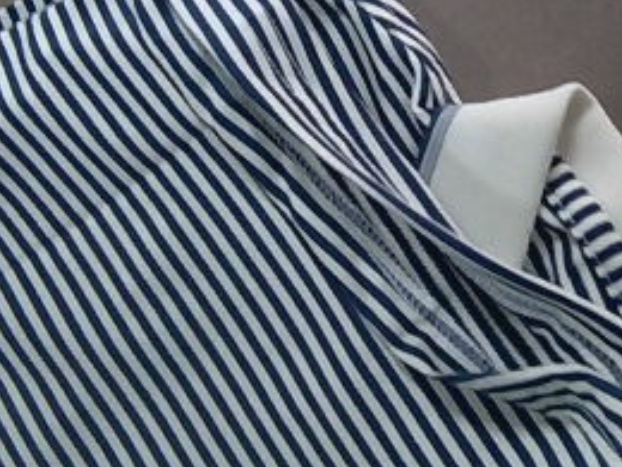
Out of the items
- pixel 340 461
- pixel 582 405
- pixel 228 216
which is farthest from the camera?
pixel 228 216

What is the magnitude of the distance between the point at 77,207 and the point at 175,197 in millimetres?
32

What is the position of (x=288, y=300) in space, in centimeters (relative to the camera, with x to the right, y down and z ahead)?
(-0.6, 2.0, 33.3)

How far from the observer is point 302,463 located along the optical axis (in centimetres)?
32.4

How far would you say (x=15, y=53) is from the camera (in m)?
0.375

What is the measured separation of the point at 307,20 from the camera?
34.3 centimetres

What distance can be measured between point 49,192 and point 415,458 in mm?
141

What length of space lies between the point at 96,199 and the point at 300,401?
0.091 meters

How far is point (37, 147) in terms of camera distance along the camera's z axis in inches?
14.07

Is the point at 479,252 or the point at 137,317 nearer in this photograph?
the point at 479,252

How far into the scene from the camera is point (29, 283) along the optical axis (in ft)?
1.174

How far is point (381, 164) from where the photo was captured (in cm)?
33.2

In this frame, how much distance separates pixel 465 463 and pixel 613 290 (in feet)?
0.209

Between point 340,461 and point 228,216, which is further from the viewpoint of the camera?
point 228,216

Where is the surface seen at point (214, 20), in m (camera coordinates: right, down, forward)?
(-0.029, -0.065, 0.340)

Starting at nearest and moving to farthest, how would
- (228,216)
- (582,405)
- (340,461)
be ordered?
(582,405) → (340,461) → (228,216)

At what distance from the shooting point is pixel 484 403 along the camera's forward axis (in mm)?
309

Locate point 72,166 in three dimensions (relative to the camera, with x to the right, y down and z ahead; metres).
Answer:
(-0.073, -0.021, 0.356)

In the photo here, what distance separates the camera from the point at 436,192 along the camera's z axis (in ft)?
1.056

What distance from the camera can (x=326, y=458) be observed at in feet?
1.058

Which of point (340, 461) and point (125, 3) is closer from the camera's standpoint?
point (340, 461)

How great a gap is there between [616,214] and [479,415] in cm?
6.9

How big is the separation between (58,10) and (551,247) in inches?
7.03
